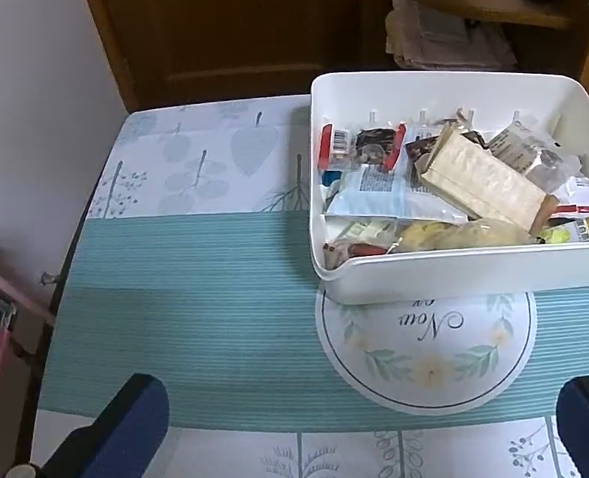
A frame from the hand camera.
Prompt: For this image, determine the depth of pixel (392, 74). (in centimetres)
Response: 46.8 cm

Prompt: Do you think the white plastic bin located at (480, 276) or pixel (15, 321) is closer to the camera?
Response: the white plastic bin located at (480, 276)

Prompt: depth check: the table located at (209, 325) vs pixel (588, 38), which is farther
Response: pixel (588, 38)

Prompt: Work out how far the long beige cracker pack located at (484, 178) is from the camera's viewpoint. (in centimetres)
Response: 38.1 cm

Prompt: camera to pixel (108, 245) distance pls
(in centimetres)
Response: 48.8 cm

